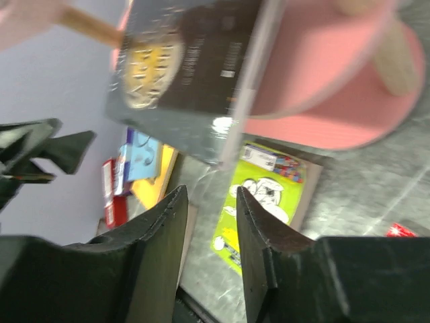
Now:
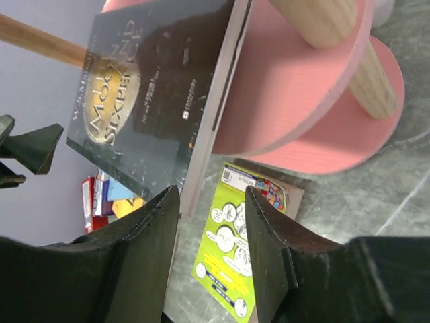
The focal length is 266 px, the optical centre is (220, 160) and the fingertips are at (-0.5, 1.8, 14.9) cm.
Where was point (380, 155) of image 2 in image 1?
[398, 132]
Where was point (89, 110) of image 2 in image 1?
[129, 81]
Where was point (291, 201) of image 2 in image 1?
[310, 175]
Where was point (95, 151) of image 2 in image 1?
[134, 116]
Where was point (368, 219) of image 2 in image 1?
[384, 192]
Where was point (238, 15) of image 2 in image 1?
out of view
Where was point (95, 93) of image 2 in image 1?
[135, 65]
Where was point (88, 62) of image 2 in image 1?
[126, 39]
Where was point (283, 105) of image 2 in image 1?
[315, 68]
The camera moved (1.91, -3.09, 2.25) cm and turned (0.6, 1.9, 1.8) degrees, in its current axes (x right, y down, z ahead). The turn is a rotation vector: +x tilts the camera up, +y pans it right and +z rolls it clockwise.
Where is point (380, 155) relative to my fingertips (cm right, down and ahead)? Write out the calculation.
Same point in image 1: (398, 132)
Lens distortion: small
Corrected for the turn = (398, 132) rotated by (-0.6, -1.9, -1.8) degrees = (384, 130)
Shift in y = 130 - 155 = -25 px
Pixels from centre = 130 - 160 = -30 px
Depth = (focal length * move down - pixels from centre * move ahead) / shift = (266 * (-3.09) - (-30) * 2.25) / (-25) = (-821.94 - (-67.5)) / (-25) = -754.44 / (-25) = 30.2 cm
Right of the camera: about 18.4 cm
Down from the camera: about -0.6 cm
Offset = (right, down, depth) - fingertips = (18.4, -0.6, 30.2) - (-0.5, 1.8, 14.9) = (18.9, -2.4, 15.3) cm
Between the fingers? no
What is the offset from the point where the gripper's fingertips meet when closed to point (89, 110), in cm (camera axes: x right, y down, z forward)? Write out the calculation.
Same point in image 1: (129, 81)
Lens distortion: small
Corrected for the turn = (129, 81) rotated by (-0.6, -1.9, -1.8) degrees = (117, 86)
Shift in x = 117 - 89 = 28 px
Pixels from centre = 117 - 220 = -103 px
Depth = (focal length * move right - pixels from centre * move ahead) / shift = (266 * 1.91 - (-103) * 2.25) / 28 = (508.06 - (-231.75)) / 28 = 739.81 / 28 = 26.4 cm
Right of the camera = (x - centre x) * depth / focal length = (89 - 220) * 26.4 / 266 = -13.0 cm
Down from the camera = (y - centre y) * depth / focal length = (110 - 160) * 26.4 / 266 = -5.0 cm
Offset = (right, down, depth) - fingertips = (-13.0, -5.0, 26.4) - (-0.5, 1.8, 14.9) = (-12.5, -6.8, 11.5) cm
Between the fingers? no
